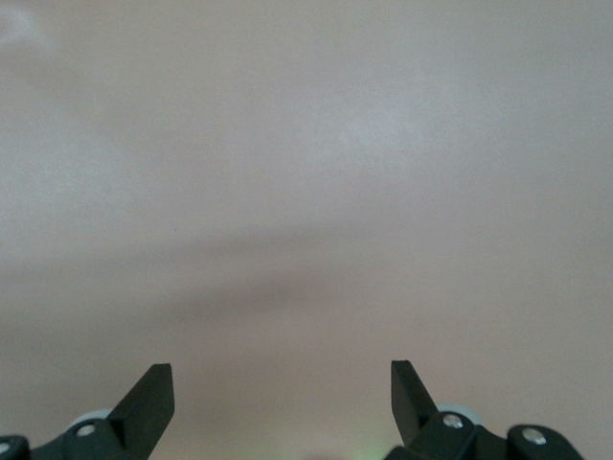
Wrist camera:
Give me the range from the camera to the surface at (100,229).
26.1 in
Determine the additional camera distance of the surface at (144,222) over the surface at (436,419).
21.6 in
How far does the camera sit from the surface at (138,163)?
25.3 in
how far away is the surface at (202,312) from the camera in this shot
26.8 in
Distance of the surface at (360,149) from the lens?
24.8 in
